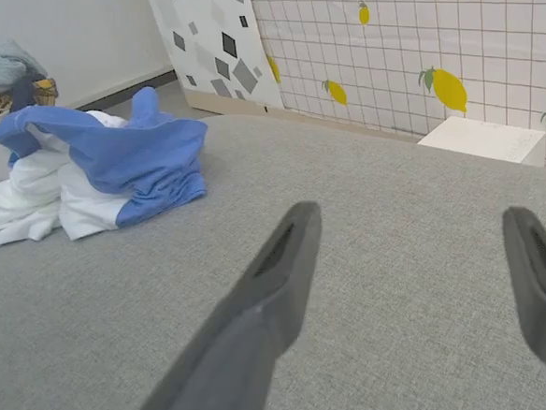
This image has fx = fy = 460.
- From this vantage point, how far off is the surface at (327,308)?
A) 0.282 m
B) 0.132 m
- A) 0.282 m
- What's the camera's distance to the surface at (432,73)?
A) 0.938 m
B) 1.382 m
- A) 0.938 m
- Determine the distance from the surface at (493,109) to the surface at (437,56).
A) 0.061 m
B) 0.162 m
C) 0.099 m
- B) 0.162 m
- Is the surface at (64,231) nearer the camera than the surface at (493,109), or is it the reverse?
A) the surface at (64,231)
B) the surface at (493,109)
- A) the surface at (64,231)
- At what distance from the camera does the surface at (270,174) appear?
A) 0.211 m
B) 0.448 m
- B) 0.448 m
- What's the z-distance of the surface at (392,5) from the camera?
A) 0.924 m
B) 0.617 m
C) 0.411 m
- A) 0.924 m
- How far from the camera would you say the surface at (437,56) is?
A) 0.904 m
B) 1.676 m
- A) 0.904 m
- Using depth, how far is the surface at (432,73) from the surface at (270,174)?
A) 2.321 m
B) 1.225 m
C) 0.647 m
- C) 0.647 m
